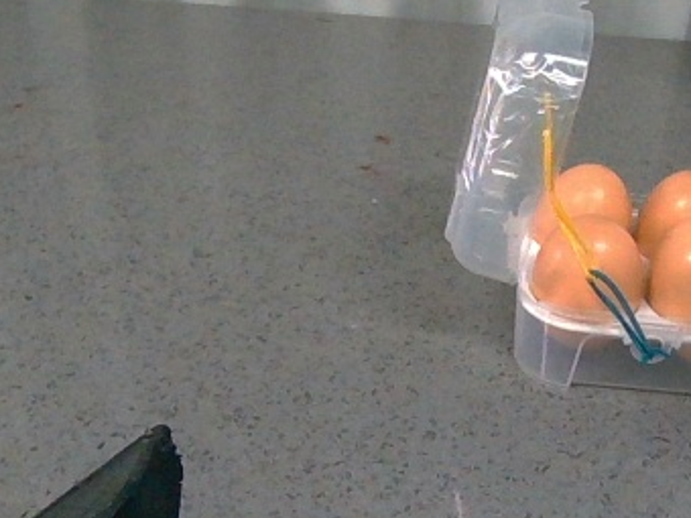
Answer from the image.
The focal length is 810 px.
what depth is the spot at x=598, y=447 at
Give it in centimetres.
27.9 cm
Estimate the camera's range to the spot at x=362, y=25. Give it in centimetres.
74.7 cm
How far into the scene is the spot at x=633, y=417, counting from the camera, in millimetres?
292 mm
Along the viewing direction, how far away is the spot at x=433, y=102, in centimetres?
57.7 cm
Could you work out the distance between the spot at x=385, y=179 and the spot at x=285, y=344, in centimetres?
16.1 cm
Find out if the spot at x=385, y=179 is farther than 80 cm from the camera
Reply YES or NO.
NO
